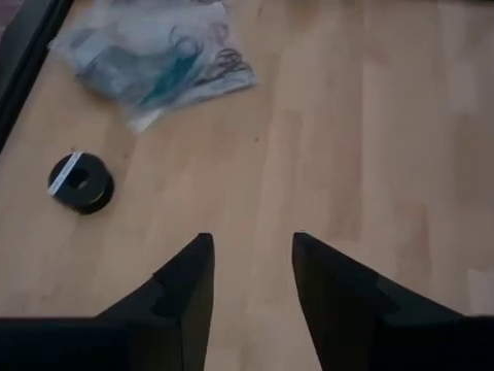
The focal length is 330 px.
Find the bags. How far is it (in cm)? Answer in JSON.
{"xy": [151, 57], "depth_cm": 46.7}
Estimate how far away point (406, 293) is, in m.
0.066
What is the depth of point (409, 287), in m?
0.388
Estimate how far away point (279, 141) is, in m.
0.453
